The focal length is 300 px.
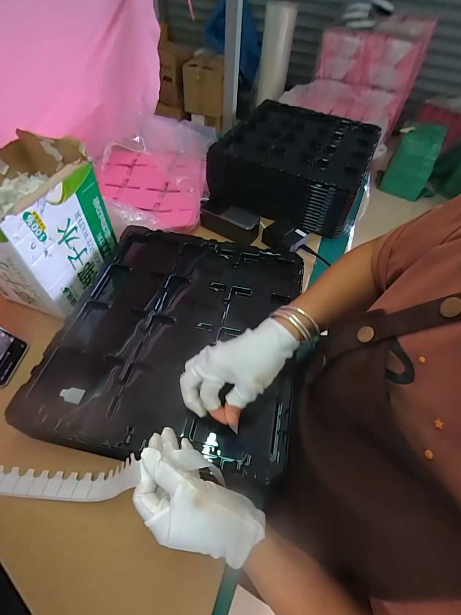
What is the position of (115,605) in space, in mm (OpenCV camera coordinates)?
(-128, 333, 339)

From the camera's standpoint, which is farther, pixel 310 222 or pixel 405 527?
pixel 310 222

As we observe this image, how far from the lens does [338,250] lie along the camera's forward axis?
0.744 metres

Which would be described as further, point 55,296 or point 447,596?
point 55,296

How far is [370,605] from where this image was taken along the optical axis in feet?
0.808

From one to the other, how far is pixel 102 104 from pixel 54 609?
3.200 ft

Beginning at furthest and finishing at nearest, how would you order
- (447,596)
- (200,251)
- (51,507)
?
(200,251) → (51,507) → (447,596)

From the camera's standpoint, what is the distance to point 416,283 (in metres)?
0.275

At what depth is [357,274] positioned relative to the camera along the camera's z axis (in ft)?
1.287

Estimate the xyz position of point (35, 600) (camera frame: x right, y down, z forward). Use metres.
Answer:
(-0.206, 0.311, 0.322)

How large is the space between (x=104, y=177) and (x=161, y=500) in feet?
2.490

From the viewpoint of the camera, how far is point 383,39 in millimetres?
2092

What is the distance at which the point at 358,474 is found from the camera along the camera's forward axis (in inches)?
10.24

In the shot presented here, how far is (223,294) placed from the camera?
0.501 metres

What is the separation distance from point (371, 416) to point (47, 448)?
0.409m

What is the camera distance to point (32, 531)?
36.1 centimetres

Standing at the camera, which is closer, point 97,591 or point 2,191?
point 97,591

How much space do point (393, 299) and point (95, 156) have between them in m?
0.914

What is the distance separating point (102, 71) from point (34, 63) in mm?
144

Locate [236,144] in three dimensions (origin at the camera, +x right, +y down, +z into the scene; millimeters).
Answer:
(14, -383, 712)

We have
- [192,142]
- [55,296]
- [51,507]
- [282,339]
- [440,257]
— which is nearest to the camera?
[440,257]

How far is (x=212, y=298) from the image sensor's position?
49.9cm

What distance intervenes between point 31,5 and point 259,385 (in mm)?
814
